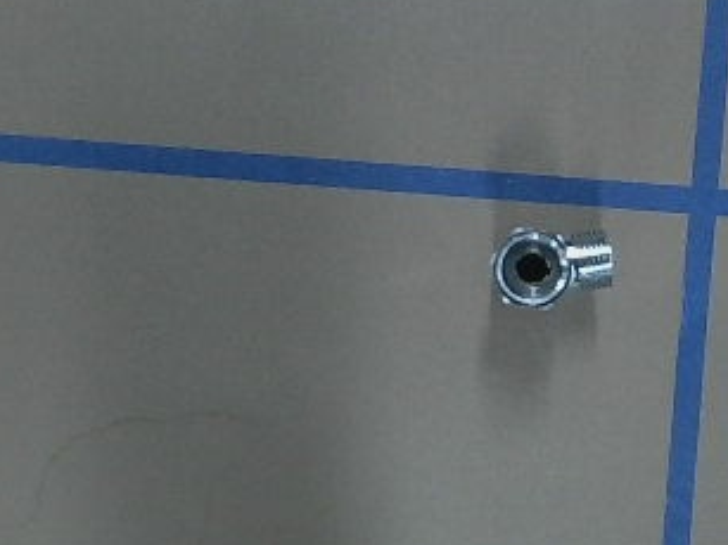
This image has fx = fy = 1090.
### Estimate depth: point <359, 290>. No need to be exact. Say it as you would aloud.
Three hundred eighty-six millimetres.

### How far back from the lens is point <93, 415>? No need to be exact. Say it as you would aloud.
Three hundred ninety-four millimetres.

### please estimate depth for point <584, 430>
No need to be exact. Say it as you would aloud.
Three hundred eighty-two millimetres.

